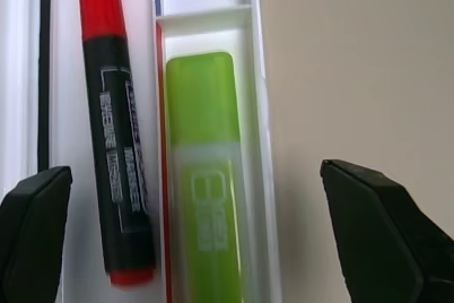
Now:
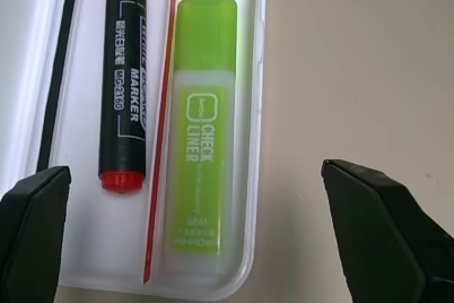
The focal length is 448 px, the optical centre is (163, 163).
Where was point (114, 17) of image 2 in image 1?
[97, 90]
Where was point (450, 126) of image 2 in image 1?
out of view
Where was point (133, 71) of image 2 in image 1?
[127, 153]
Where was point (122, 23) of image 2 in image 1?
[107, 96]
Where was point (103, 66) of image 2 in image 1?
[92, 146]
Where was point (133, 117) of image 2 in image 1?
[135, 206]
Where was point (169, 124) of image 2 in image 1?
[175, 208]
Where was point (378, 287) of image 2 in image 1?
on the gripper
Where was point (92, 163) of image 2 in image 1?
[95, 257]
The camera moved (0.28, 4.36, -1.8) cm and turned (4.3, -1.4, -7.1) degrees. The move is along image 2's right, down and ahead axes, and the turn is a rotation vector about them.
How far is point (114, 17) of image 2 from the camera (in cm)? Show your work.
Same point in image 1: (97, 90)
Lens distortion: small
Without the rotation = (97, 90) rotated by (-4.3, 1.4, 7.1) degrees = (116, 117)
Shift in y = 117 - 17 = 100 px
Pixels from centre = 117 - 163 = -46 px
Depth = (focal length · move down - pixels from centre · move ahead) / shift = (448 · 4.36 - (-46) · (-1.8)) / 100 = (1953.28 - 82.8) / 100 = 1870.48 / 100 = 18.7 cm
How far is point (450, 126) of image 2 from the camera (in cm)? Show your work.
Same point in image 1: out of view, so can't triangulate
Estimated depth ≈ 16.9 cm
